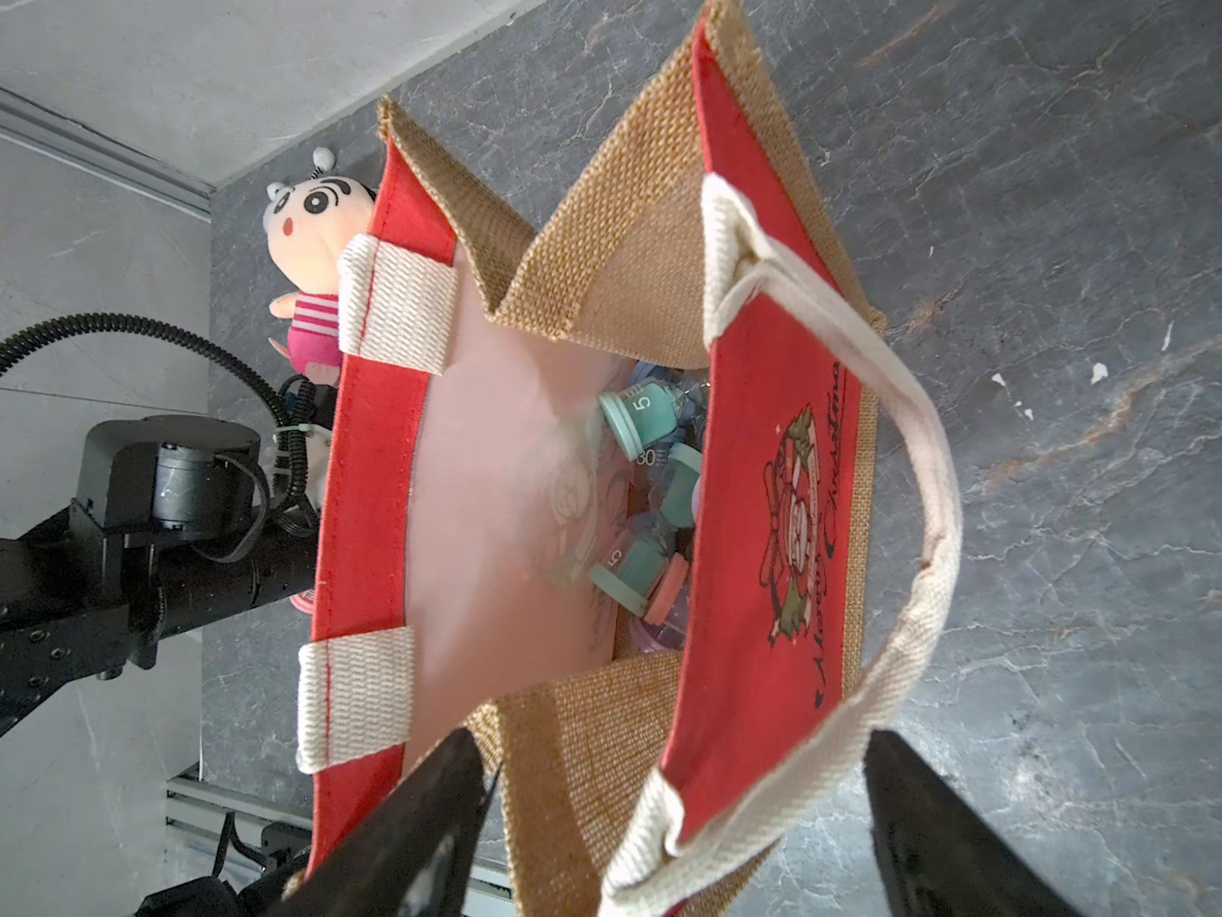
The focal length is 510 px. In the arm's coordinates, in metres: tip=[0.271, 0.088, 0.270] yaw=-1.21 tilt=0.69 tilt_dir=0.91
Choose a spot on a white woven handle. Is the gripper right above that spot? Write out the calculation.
White woven handle: at (657, 870)
Spot straight below the gripper: (845, 586)
Error right in the image: about -0.011 m
Error up in the image: about -0.028 m
Image right, in the arm's axes = (cos(yaw), sin(yaw)) = (cos(-1.21), sin(-1.21)) = (0.353, -0.936)
Image up, in the arm's axes = (-sin(yaw), cos(yaw)) = (0.936, 0.353)
Move = error right * image right + error up * image up = -0.011 * (0.353, -0.936) + (-0.028) * (0.936, 0.353) = (-0.030, 0.000) m
Goal = tip + move = (0.271, 0.088) + (-0.030, 0.000) = (0.241, 0.088) m
Length of the move = sqrt((-0.030)^2 + 0.000^2) = 0.030 m
Lined up (within 0.02 m)? 0.030 >= 0.02, so no
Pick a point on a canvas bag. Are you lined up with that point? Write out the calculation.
Canvas bag: at (577, 733)
Spot straight below the gripper: (845, 586)
Error right in the image: about -0.063 m
Error up in the image: about -0.026 m
Image right, in the arm's axes = (cos(yaw), sin(yaw)) = (cos(-1.21), sin(-1.21)) = (0.353, -0.936)
Image up, in the arm's axes = (-sin(yaw), cos(yaw)) = (0.936, 0.353)
Move = error right * image right + error up * image up = -0.063 * (0.353, -0.936) + (-0.026) * (0.936, 0.353) = (-0.047, 0.050) m
Goal = tip + move = (0.271, 0.088) + (-0.047, 0.050) = (0.224, 0.138) m
Length of the move = sqrt((-0.047)^2 + 0.050^2) = 0.069 m
Lined up (within 0.02 m)? 0.069 >= 0.02, so no
